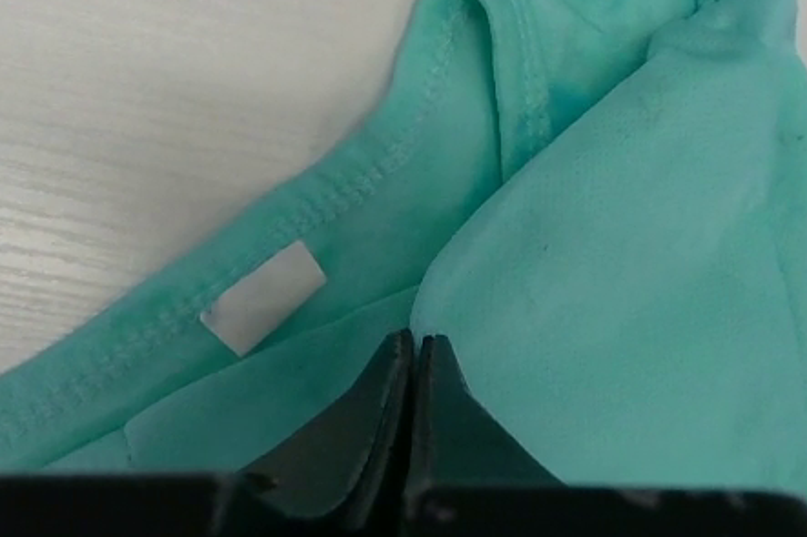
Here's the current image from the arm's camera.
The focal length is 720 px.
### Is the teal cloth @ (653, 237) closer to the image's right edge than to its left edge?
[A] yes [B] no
A

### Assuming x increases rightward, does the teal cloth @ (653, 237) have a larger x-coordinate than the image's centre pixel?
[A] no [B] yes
B

